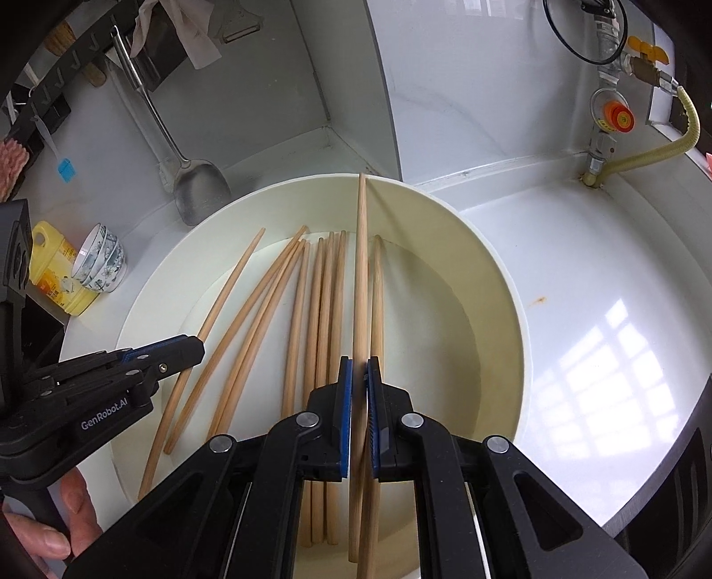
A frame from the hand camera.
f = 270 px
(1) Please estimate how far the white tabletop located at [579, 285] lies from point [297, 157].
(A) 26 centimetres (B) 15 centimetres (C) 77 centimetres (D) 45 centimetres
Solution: D
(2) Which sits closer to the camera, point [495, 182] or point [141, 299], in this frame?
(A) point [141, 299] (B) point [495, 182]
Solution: A
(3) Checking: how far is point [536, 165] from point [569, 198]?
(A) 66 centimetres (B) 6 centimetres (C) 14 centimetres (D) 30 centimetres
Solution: B
